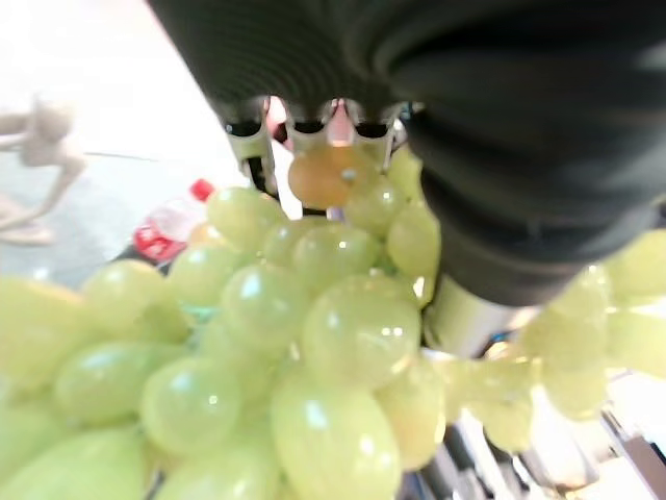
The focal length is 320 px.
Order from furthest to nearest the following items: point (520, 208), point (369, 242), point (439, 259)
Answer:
point (369, 242) > point (439, 259) > point (520, 208)

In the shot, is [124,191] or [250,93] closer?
[250,93]

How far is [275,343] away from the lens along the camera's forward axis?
3.17 inches

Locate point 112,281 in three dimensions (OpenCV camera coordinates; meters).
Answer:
(-0.062, 0.003, 0.089)

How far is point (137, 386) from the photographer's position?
80 millimetres

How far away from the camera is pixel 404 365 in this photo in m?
0.08

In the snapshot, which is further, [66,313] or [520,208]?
[66,313]

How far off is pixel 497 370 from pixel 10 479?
0.437 feet

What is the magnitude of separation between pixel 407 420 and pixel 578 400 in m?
0.07

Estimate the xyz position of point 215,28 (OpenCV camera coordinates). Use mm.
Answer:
(-25, -49, 65)

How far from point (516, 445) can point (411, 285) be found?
86 millimetres

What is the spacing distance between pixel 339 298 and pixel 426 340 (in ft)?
0.11

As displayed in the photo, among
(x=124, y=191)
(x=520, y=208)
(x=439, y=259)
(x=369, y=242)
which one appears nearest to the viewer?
(x=520, y=208)

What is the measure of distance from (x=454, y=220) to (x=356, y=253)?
37mm

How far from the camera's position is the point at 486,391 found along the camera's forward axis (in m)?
0.12

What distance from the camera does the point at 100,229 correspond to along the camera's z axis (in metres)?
0.52

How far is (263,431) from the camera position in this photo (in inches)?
3.13

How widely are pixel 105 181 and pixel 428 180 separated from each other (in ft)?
2.30

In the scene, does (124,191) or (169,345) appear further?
(124,191)

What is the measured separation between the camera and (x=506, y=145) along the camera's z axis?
0.05 metres

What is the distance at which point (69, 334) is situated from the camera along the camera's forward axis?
0.08m

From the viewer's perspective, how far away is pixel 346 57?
6.5 centimetres

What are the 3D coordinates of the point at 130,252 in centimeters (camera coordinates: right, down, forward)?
(-29.2, -2.6, 45.1)
